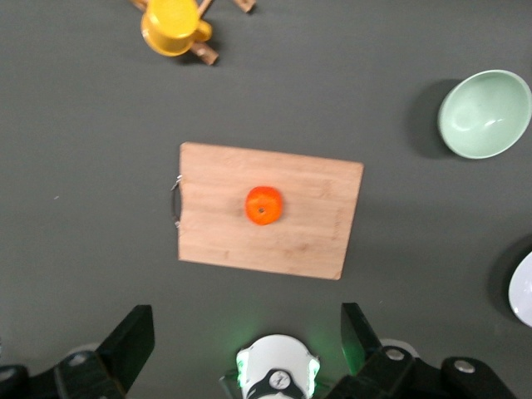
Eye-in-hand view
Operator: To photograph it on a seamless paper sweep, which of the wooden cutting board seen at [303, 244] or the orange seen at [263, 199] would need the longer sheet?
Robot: the wooden cutting board
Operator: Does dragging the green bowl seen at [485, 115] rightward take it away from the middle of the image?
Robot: yes
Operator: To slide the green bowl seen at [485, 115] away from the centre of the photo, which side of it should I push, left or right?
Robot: left
